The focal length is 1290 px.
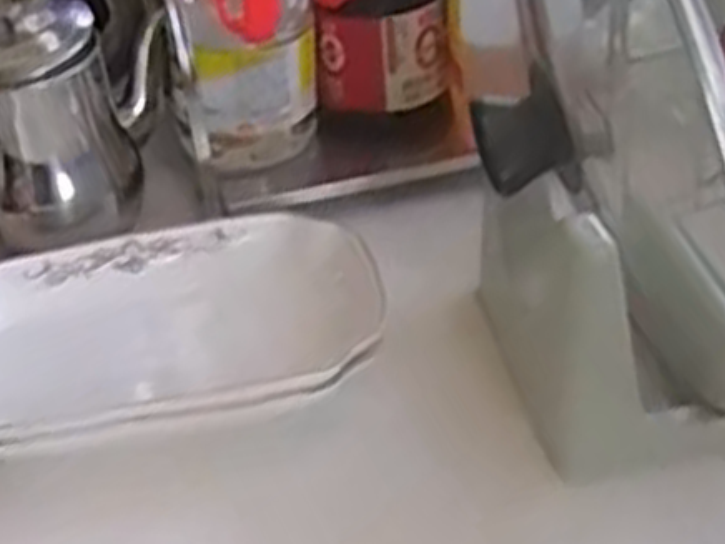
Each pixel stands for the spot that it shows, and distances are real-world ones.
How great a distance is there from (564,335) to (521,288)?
0.184ft

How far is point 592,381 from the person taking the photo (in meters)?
0.68

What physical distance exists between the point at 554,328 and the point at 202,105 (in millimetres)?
287

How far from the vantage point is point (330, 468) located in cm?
69.4

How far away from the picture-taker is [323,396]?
713 millimetres

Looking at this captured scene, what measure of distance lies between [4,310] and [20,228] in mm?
85

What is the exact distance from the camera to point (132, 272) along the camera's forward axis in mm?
815

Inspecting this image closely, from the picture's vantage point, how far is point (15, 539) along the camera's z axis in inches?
26.73

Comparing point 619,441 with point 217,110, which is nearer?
point 619,441

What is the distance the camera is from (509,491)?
2.266 feet

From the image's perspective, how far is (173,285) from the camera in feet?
2.67

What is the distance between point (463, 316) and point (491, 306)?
0.71 inches

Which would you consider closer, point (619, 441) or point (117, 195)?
point (619, 441)

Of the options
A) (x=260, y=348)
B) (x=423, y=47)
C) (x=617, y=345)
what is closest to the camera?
(x=617, y=345)

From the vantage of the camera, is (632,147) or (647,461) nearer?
(647,461)

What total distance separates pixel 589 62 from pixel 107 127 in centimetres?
32.3

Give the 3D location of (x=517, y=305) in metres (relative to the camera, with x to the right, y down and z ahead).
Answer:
(0.088, 0.019, 0.739)

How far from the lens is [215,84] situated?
835 millimetres

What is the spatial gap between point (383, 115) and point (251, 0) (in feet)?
0.46

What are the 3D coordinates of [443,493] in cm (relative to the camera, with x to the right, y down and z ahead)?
(4.2, 11.7, 68.6)

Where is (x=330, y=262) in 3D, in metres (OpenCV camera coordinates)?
(-0.020, -0.006, 0.807)

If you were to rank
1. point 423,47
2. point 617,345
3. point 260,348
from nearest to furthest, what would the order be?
1. point 617,345
2. point 260,348
3. point 423,47

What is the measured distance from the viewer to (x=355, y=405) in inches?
28.09
